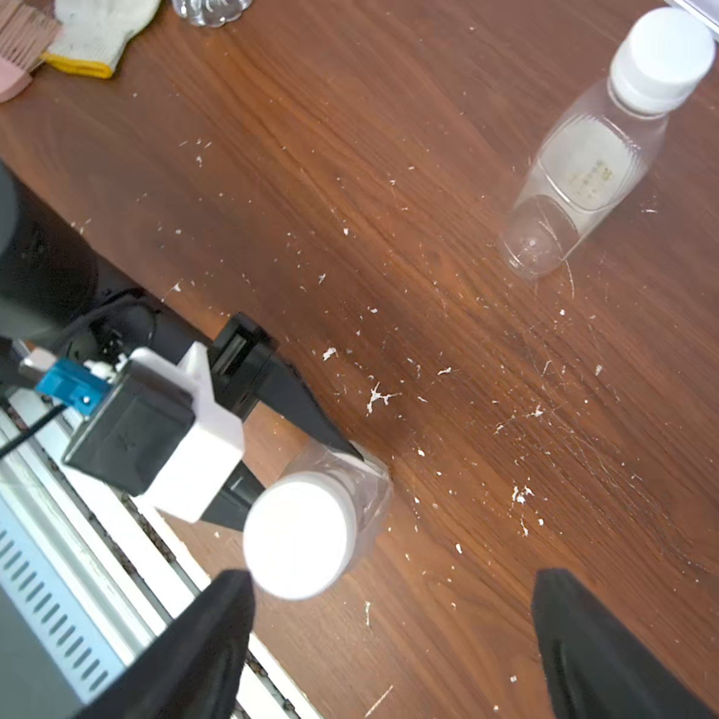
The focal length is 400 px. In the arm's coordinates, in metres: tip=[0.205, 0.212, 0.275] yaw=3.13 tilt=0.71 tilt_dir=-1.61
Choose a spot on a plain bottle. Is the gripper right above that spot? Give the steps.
Plain bottle: at (598, 151)
Going straight down, the gripper lands at: (371, 504)
Offset right in the image ≈ 0.127 m
Offset up in the image ≈ 0.195 m
Image right, in the arm's axes = (cos(yaw), sin(yaw)) = (cos(3.13), sin(3.13)) = (-1.000, 0.012)
Image up, in the arm's axes = (-sin(yaw), cos(yaw)) = (-0.012, -1.000)
Move = offset right × image right + offset up × image up = 0.127 × (-1.000, 0.012) + 0.195 × (-0.012, -1.000) = (-0.129, -0.193) m
Target = tip + move = (0.205, 0.212) + (-0.129, -0.193) = (0.076, 0.019) m
Distance to move = √((-0.129)² + (-0.193)²) = 0.232 m
Lined up (within 0.02 m)? 0.232 ≥ 0.02, so no
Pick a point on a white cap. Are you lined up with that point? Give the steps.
White cap: at (662, 61)
Going straight down, the gripper lands at: (371, 504)
Offset right in the image ≈ 0.134 m
Offset up in the image ≈ 0.206 m
Image right, in the arm's axes = (cos(yaw), sin(yaw)) = (cos(3.13), sin(3.13)) = (-1.000, 0.012)
Image up, in the arm's axes = (-sin(yaw), cos(yaw)) = (-0.012, -1.000)
Move = offset right × image right + offset up × image up = 0.134 × (-1.000, 0.012) + 0.206 × (-0.012, -1.000) = (-0.136, -0.204) m
Target = tip + move = (0.205, 0.212) + (-0.136, -0.204) = (0.069, 0.008) m
Distance to move = √((-0.136)² + (-0.204)²) = 0.245 m
Lined up (within 0.02 m)? 0.245 ≥ 0.02, so no
